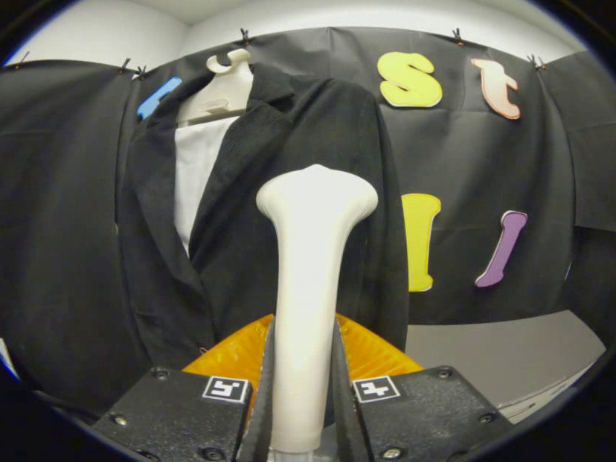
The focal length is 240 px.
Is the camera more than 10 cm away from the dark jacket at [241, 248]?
Yes
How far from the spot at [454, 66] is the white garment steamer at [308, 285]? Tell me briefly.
Roughly 85.1 cm in a straight line.
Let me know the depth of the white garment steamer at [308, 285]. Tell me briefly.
I'd estimate 12.7 cm.
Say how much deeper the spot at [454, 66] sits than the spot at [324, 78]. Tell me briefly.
The spot at [454, 66] is 22.0 cm farther back.
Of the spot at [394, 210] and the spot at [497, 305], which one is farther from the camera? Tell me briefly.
The spot at [497, 305] lies farther out.
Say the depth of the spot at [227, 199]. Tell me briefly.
It's about 23.8 cm away.
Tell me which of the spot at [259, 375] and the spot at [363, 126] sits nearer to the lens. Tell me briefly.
The spot at [259, 375] is closest.
